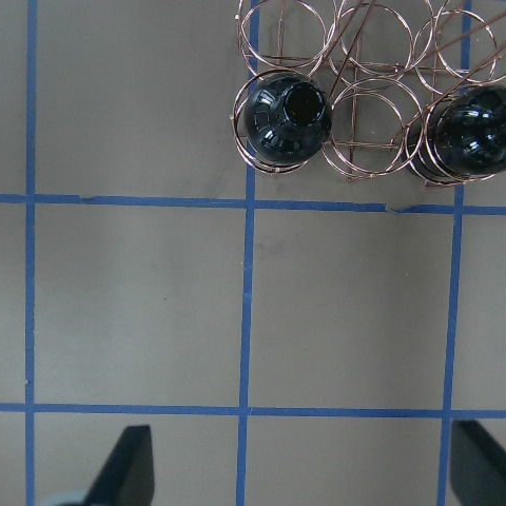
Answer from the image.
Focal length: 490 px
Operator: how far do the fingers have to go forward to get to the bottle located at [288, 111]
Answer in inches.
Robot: 5.7 in
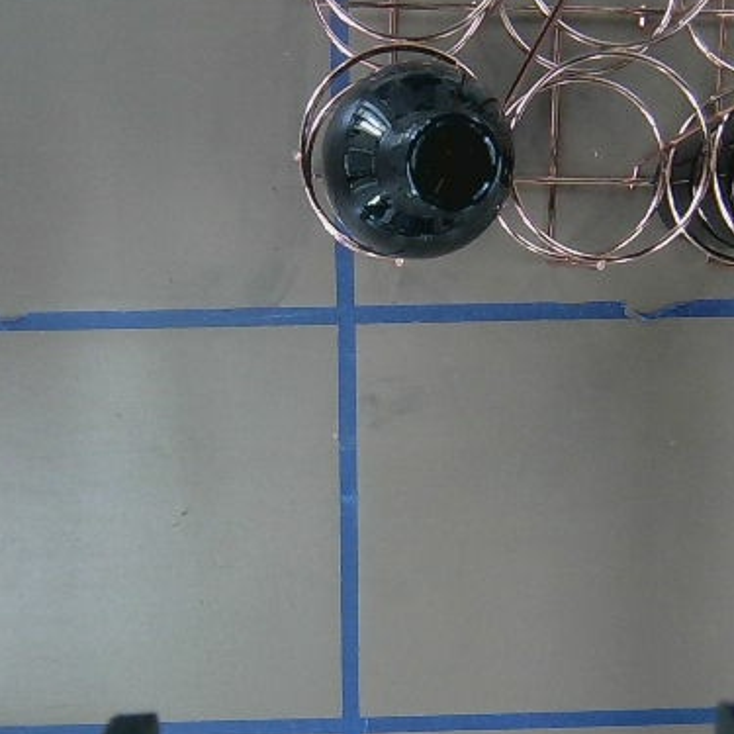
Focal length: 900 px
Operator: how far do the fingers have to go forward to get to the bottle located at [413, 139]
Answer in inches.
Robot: 3.5 in
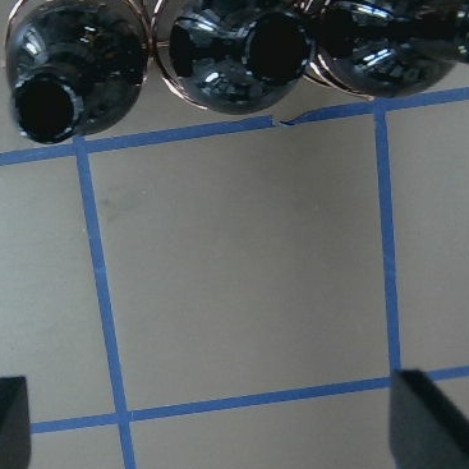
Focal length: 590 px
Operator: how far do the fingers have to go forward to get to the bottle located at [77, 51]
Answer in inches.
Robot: 3.6 in
